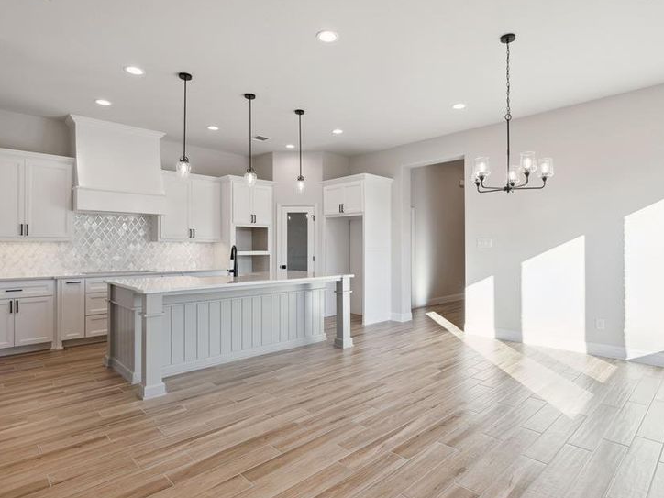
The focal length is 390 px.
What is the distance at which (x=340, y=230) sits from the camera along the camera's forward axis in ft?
23.7

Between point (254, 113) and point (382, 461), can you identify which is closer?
point (382, 461)

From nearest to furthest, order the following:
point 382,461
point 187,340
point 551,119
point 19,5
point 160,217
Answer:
point 382,461
point 19,5
point 187,340
point 551,119
point 160,217

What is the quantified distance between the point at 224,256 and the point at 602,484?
567 centimetres

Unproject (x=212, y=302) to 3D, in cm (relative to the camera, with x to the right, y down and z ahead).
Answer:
(-119, 53, 400)

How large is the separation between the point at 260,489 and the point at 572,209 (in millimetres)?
4442

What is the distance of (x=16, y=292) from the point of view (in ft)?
15.4

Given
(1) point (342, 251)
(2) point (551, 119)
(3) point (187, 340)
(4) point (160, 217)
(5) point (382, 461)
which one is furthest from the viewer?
(1) point (342, 251)

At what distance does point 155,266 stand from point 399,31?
492cm

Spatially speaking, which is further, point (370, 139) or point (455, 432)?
point (370, 139)

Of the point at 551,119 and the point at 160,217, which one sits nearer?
the point at 551,119

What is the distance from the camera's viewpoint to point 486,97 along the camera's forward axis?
4.35 metres

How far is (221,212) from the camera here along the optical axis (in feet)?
21.8

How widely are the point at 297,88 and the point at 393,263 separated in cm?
340

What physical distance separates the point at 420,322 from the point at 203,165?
178 inches

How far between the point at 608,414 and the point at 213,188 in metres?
5.91

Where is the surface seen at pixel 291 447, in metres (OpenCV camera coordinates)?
(-0.25, 1.23, 2.46)

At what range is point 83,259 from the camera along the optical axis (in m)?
5.58

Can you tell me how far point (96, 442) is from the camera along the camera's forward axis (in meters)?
2.58

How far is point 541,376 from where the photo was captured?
11.9 feet

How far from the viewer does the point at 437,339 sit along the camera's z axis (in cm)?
516

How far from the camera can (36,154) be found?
4953 millimetres

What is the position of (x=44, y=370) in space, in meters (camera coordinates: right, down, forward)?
(-2.90, 1.23, 4.13)
